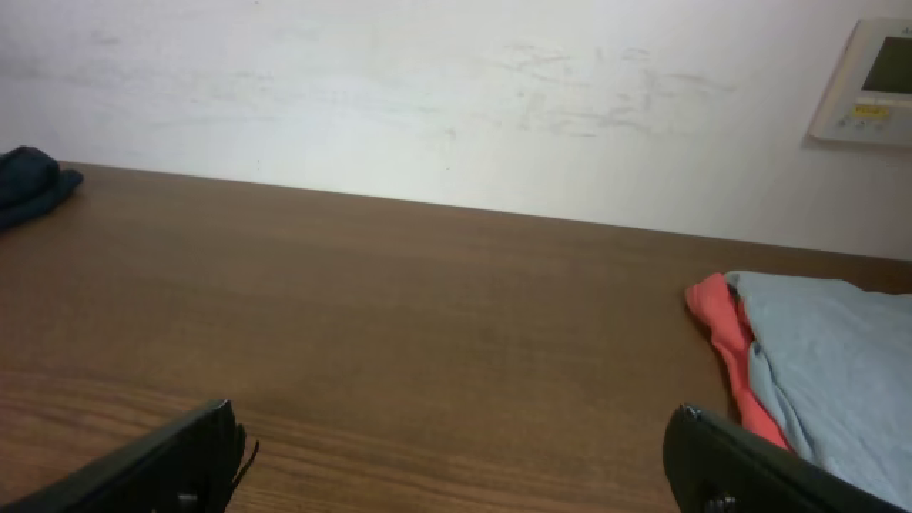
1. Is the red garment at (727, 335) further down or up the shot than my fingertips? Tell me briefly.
In the shot, the red garment at (727, 335) appears further up.
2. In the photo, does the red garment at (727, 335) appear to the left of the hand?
nope
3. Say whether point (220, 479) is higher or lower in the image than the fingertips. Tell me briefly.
Point (220, 479) is lower in the image.
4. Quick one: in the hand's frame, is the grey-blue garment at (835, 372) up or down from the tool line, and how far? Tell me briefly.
You'd move 152 mm down.
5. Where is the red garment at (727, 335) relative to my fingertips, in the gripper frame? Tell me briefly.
Go 229 mm right, 150 mm down and 252 mm forward.
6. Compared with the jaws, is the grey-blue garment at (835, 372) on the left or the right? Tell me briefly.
Right, I think.
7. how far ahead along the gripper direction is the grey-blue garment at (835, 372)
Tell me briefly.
Something like 206 mm.
